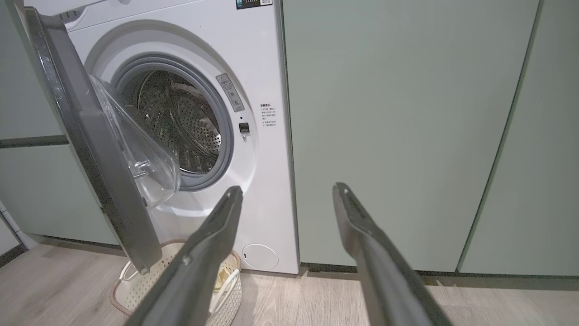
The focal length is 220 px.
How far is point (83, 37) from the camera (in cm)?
46.0
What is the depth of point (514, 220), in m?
0.476
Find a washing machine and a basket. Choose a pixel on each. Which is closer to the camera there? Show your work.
Washing machine: at (182, 57), depth ≈ 45.5 cm
Basket: at (131, 288), depth ≈ 56.0 cm
Depths: 45.5 < 56.0
Closer to the camera: washing machine
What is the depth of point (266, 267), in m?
0.666
